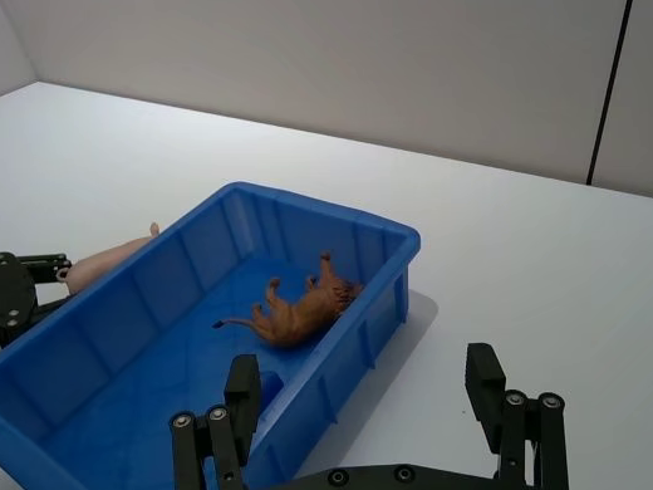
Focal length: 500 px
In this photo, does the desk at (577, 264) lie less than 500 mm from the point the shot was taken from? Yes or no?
Yes

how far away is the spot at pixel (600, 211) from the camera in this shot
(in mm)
437

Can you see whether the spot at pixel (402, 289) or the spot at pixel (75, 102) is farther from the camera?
spot at pixel (75, 102)

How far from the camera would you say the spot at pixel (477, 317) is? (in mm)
365

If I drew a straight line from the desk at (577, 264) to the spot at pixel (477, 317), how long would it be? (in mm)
101

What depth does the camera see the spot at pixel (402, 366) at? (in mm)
340

